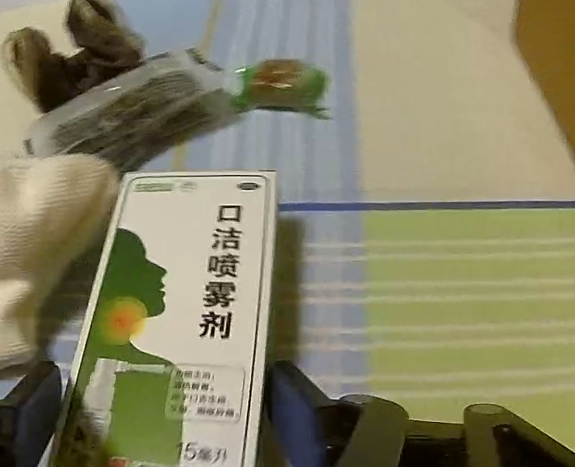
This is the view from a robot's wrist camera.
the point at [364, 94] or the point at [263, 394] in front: The point at [263, 394].
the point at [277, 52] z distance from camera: 28.3 cm.
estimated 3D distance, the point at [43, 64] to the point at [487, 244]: 19.7 cm.
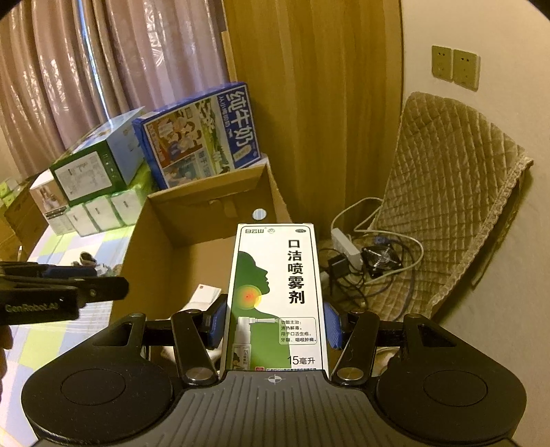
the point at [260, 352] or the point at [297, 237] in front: The point at [260, 352].
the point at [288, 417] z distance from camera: 4.4 cm.
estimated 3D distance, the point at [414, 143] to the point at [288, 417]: 73.0 cm.
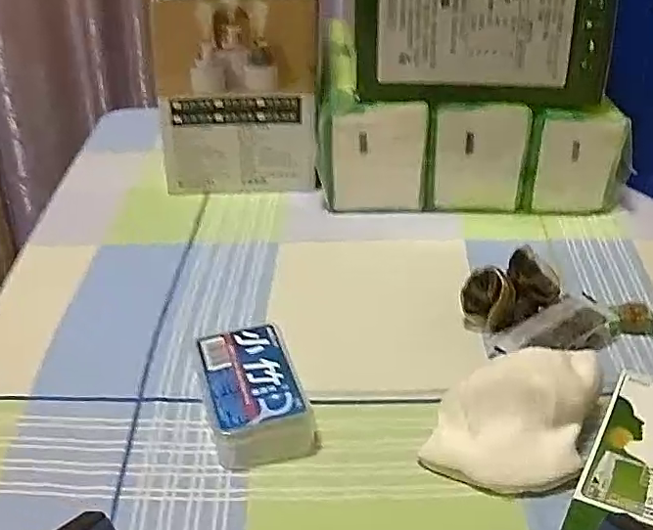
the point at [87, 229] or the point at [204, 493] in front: The point at [204, 493].
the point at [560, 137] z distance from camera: 57.2 cm.
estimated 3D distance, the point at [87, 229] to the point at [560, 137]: 39.8 cm.
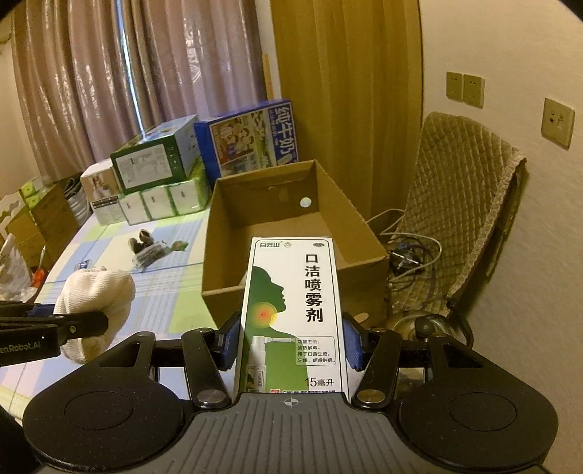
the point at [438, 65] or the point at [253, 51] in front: The point at [438, 65].
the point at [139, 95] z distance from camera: 125.3 cm.
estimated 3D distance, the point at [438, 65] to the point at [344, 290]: 83.1 cm.
